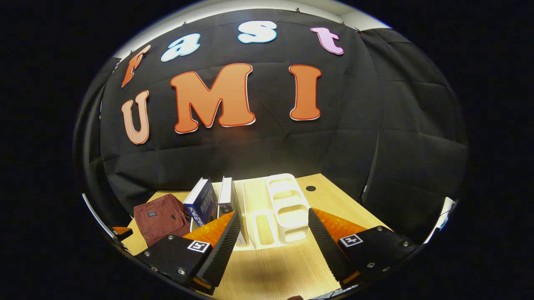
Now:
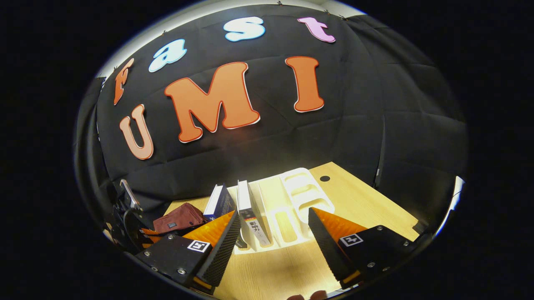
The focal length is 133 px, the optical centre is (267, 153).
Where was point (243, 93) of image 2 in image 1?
[243, 94]
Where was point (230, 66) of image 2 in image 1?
[235, 67]
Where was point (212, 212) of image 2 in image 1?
[191, 202]
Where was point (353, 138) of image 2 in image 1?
[345, 151]
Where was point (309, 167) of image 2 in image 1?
[296, 175]
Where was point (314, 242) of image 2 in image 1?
[290, 247]
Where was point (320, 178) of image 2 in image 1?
[306, 187]
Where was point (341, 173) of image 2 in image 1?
[327, 186]
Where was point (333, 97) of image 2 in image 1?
[331, 109]
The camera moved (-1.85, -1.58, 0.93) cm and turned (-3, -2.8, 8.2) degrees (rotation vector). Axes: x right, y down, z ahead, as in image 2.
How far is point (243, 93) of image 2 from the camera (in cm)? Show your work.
Match in image 1: (243, 94)
Lens distortion: too large to triangulate
Estimated depth ≈ 45.2 cm
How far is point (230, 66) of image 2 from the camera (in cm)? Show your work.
Match in image 1: (235, 67)
Lens distortion: too large to triangulate
Estimated depth ≈ 38.9 cm
